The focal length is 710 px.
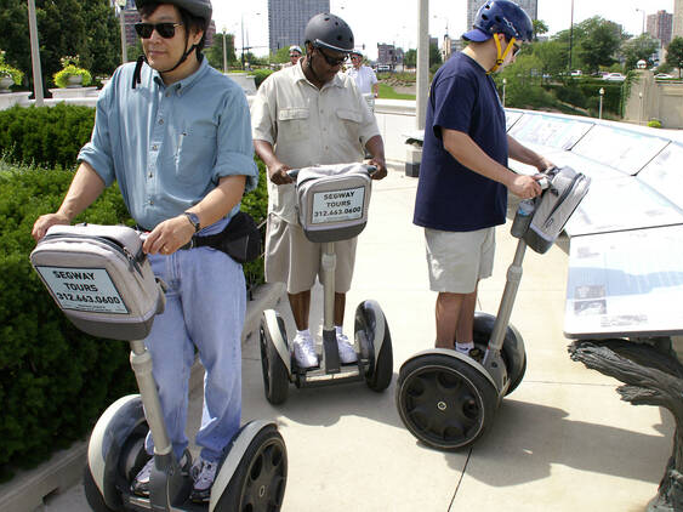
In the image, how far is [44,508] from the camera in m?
3.11

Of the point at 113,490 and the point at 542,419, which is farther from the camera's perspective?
the point at 542,419

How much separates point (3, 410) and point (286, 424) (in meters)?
1.44

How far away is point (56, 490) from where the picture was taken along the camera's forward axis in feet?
10.6

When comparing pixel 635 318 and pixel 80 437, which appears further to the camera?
pixel 80 437

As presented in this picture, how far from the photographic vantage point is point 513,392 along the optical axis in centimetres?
417

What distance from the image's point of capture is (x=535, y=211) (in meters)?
3.18

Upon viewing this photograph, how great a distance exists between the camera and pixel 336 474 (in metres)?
3.38

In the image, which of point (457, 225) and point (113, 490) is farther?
point (457, 225)

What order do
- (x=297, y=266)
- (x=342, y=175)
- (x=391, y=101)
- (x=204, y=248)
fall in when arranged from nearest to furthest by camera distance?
(x=204, y=248) < (x=342, y=175) < (x=297, y=266) < (x=391, y=101)

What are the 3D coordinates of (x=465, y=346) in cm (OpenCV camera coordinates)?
(68, 49, 384)

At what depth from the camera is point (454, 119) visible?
329cm

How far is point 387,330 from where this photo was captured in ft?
13.3

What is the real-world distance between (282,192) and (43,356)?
157cm

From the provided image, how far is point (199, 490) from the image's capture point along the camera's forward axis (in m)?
2.66

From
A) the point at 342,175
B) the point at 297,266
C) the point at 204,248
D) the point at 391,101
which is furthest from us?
the point at 391,101

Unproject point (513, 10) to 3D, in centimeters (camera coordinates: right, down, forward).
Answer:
(82, -117, 333)

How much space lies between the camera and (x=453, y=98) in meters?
3.30

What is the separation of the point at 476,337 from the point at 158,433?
2.05 meters

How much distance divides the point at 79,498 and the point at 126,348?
2.55 ft

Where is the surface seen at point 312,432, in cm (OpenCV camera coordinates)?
(-15, 94, 377)

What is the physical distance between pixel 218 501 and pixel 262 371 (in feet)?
6.17

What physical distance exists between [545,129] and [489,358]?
644 cm
